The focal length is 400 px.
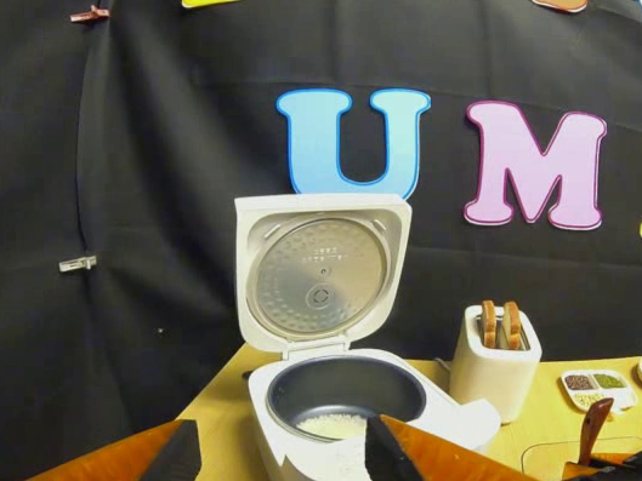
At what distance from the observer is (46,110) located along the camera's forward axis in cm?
68.1

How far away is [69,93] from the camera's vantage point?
0.74 m

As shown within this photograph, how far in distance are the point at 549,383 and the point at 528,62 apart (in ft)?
2.64

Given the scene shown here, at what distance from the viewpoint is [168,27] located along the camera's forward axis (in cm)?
78.0

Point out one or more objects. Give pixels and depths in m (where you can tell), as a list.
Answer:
- spoon (592,429)
- little rice (335,425): 0.522 m

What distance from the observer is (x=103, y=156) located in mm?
830

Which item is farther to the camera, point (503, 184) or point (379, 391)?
point (503, 184)

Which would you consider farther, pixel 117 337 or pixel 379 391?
pixel 117 337

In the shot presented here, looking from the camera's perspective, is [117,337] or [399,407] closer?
[399,407]

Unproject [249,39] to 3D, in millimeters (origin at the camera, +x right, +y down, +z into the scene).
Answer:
(-154, -536, 783)

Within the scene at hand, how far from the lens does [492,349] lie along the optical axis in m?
0.55

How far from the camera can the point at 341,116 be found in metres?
0.81

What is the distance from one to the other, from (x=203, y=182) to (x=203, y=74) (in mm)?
298

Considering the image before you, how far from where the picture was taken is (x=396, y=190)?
0.83m

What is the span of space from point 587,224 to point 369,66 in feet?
2.13

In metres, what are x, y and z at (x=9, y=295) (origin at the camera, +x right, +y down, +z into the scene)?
(-0.644, 0.129, 0.608)

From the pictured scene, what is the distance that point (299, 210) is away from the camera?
17.82 inches

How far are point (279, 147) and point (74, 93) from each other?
1.801 ft
